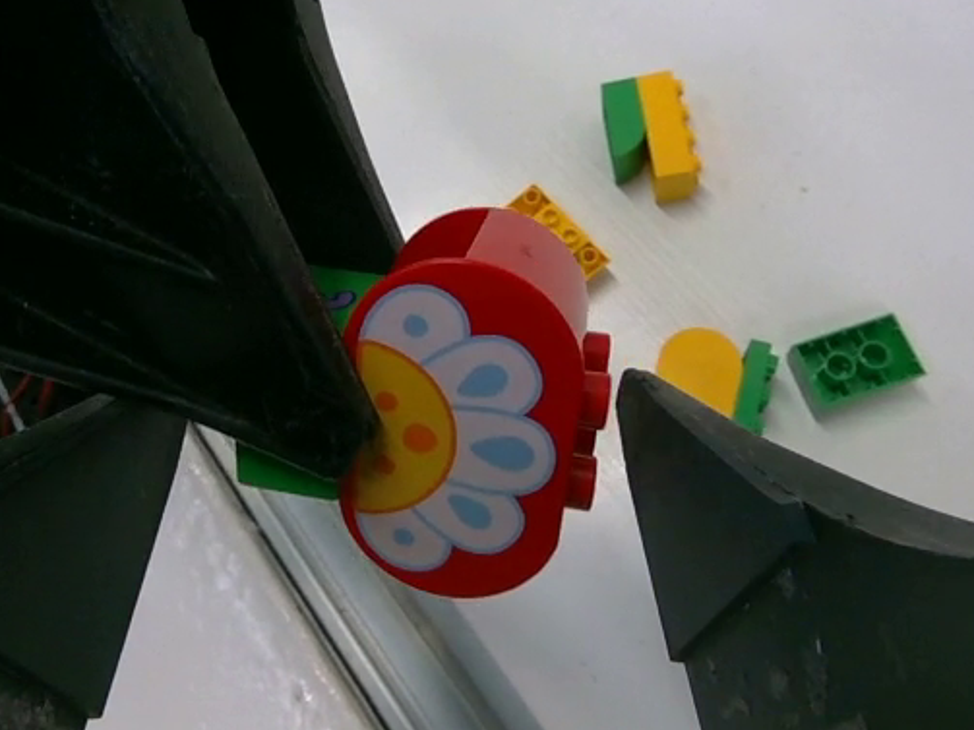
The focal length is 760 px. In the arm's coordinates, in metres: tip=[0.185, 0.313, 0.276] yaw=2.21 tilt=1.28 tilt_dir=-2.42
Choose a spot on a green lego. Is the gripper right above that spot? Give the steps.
Green lego: pixel (856, 363)
Where the gripper would land: (397, 388)
Gap right in the image ≈ 0.145 m
Gap up in the image ≈ 0.064 m
Image right, in the arm's axes = (cos(yaw), sin(yaw)) = (cos(2.21), sin(2.21)) = (-0.597, 0.803)
Image up, in the arm's axes = (-sin(yaw), cos(yaw)) = (-0.803, -0.597)
Move = gap right × image right + gap up × image up = 0.145 × (-0.597, 0.803) + 0.064 × (-0.803, -0.597) = (-0.138, 0.078) m
Goal = tip + move = (0.185, 0.313) + (-0.138, 0.078) = (0.047, 0.391) m
Distance to move = √((-0.138)² + 0.078²) = 0.159 m
Lined up (within 0.02 m)? 0.159 ≥ 0.02, so no
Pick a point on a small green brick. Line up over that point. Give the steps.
Small green brick: pixel (761, 365)
Where the gripper would land: (397, 388)
Gap right in the image ≈ 0.102 m
Gap up in the image ≈ 0.063 m
Image right, in the arm's axes = (cos(yaw), sin(yaw)) = (cos(2.21), sin(2.21)) = (-0.597, 0.803)
Image up, in the arm's axes = (-sin(yaw), cos(yaw)) = (-0.803, -0.597)
Move = gap right × image right + gap up × image up = 0.102 × (-0.597, 0.803) + 0.063 × (-0.803, -0.597) = (-0.111, 0.044) m
Goal = tip + move = (0.185, 0.313) + (-0.111, 0.044) = (0.074, 0.357) m
Distance to move = √((-0.111)² + 0.044²) = 0.119 m
Lined up before the move (within 0.02 m)? 0.119 ≥ 0.02, so no
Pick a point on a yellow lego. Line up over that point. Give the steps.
Yellow lego: pixel (670, 140)
Where the gripper would land: (397, 388)
Gap right in the image ≈ 0.075 m
Gap up in the image ≈ 0.186 m
Image right, in the arm's axes = (cos(yaw), sin(yaw)) = (cos(2.21), sin(2.21)) = (-0.597, 0.803)
Image up, in the arm's axes = (-sin(yaw), cos(yaw)) = (-0.803, -0.597)
Move = gap right × image right + gap up × image up = 0.075 × (-0.597, 0.803) + 0.186 × (-0.803, -0.597) = (-0.194, -0.051) m
Goal = tip + move = (0.185, 0.313) + (-0.194, -0.051) = (-0.009, 0.262) m
Distance to move = √((-0.194)² + (-0.051)²) = 0.201 m
Lined up before the move (within 0.02 m)? 0.201 ≥ 0.02, so no
